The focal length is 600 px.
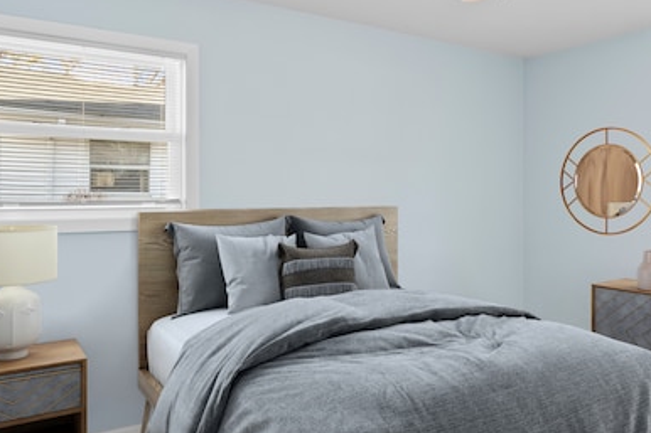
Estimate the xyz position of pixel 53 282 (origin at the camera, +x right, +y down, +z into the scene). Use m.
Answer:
(-1.35, 0.32, 3.14)

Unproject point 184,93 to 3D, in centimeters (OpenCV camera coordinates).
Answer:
(-80, -71, 348)

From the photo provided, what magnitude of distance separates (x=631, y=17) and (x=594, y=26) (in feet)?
0.86

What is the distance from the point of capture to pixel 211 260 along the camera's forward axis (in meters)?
3.24

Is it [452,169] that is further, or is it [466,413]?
[452,169]

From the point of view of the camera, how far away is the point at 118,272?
3.30 metres

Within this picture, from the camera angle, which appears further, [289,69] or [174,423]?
[289,69]

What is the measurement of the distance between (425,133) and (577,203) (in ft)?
4.33

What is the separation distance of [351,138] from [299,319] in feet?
6.82

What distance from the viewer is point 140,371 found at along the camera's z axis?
10.8 feet

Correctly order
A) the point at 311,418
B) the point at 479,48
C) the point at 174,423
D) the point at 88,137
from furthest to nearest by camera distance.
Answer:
the point at 479,48
the point at 88,137
the point at 174,423
the point at 311,418

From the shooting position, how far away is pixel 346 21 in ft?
13.1

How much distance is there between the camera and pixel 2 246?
2.62 metres

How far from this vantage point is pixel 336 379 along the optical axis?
188 cm

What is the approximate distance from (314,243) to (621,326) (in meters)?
2.06

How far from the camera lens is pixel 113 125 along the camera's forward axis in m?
3.33

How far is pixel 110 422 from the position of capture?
3.30 metres

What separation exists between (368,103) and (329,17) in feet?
2.09

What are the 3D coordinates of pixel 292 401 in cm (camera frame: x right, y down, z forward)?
(-9, 55, 183)

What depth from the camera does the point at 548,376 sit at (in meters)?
2.00

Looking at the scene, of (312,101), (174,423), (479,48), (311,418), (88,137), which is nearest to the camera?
(311,418)

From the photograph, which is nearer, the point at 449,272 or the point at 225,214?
the point at 225,214

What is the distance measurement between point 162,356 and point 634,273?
3.21 metres
